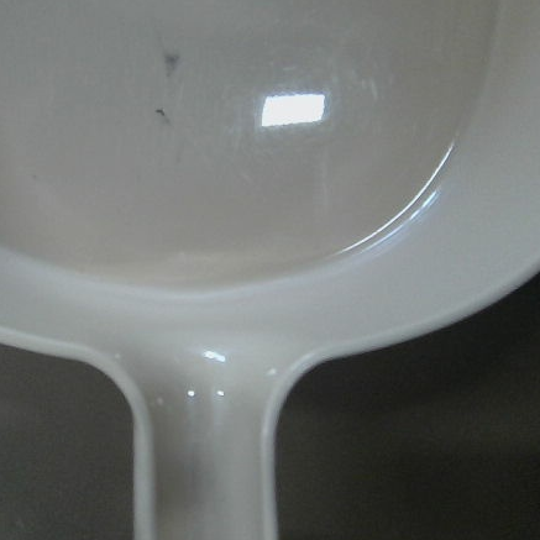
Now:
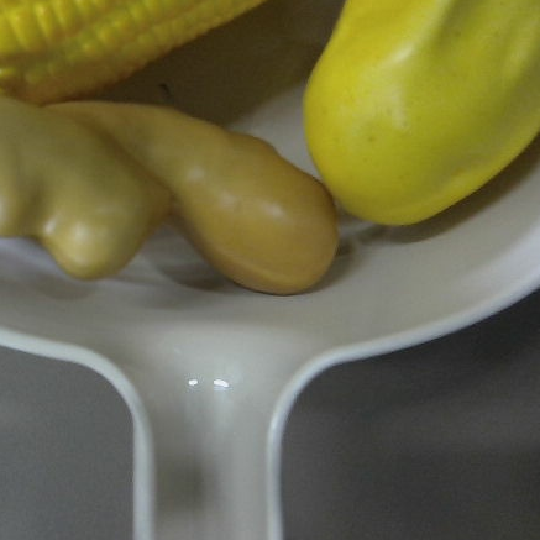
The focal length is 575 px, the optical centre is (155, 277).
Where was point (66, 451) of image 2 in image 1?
[30, 378]
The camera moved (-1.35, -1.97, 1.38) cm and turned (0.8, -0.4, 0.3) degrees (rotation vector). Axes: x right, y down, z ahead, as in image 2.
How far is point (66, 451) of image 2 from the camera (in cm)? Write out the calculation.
Match in image 1: (30, 378)
Lens distortion: small
With the camera's turn undone = (30, 378) rotated by (-0.8, 0.4, -0.3) degrees = (34, 387)
Disparity in y = 387 - 451 = -64 px
Pixels from centre = 387 - 277 = 110 px
Depth = (focal length * move down - pixels from centre * move ahead) / disparity = (575 * (-1.97) - 110 * 1.38) / (-64) = (-1132.75 - 151.8) / (-64) = -1284.55 / (-64) = 20.1 cm
